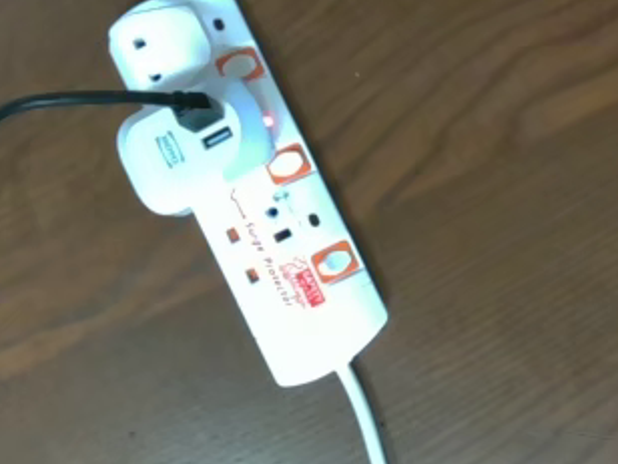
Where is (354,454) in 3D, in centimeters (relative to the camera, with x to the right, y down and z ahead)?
(2.4, 11.9, 34.2)

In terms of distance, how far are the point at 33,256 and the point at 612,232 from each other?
12.17 inches

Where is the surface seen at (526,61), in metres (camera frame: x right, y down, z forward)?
(0.112, -0.088, 0.348)

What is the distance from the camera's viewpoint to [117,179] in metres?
0.353

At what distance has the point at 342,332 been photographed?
0.319 m

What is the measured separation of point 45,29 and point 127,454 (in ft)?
0.781

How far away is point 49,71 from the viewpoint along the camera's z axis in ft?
1.172

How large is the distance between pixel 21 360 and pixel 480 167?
0.270m

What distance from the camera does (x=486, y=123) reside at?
1.137 feet

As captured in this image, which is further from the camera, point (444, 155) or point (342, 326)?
point (444, 155)

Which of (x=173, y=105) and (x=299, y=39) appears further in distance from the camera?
(x=299, y=39)

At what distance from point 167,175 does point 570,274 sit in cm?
21.0

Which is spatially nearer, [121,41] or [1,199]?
[121,41]

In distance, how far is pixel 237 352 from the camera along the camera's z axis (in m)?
0.346

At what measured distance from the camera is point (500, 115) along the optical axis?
347mm

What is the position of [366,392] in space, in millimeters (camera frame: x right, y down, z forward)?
(30, 85, 343)

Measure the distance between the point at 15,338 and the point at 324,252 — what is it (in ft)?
0.590

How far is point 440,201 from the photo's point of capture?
346 millimetres

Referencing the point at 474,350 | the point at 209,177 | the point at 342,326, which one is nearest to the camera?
the point at 209,177

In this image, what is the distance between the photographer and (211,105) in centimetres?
28.1

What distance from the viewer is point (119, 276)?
35.1 cm

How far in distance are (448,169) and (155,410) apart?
203 mm

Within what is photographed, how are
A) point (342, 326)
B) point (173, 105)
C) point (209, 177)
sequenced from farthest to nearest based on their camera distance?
point (342, 326)
point (209, 177)
point (173, 105)
